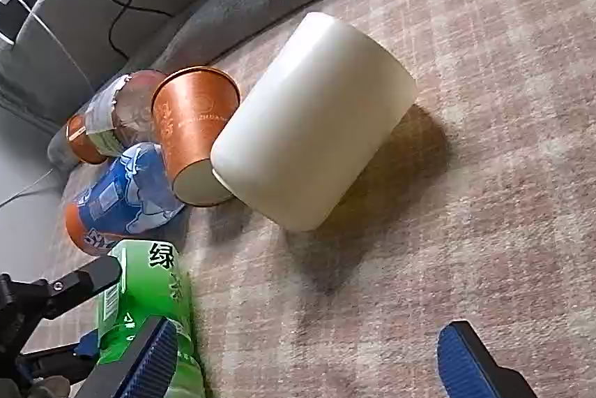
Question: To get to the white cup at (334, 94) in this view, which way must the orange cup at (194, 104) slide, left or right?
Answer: right

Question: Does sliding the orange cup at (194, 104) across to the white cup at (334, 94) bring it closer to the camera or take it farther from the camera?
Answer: closer

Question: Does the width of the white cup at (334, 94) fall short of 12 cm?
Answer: yes

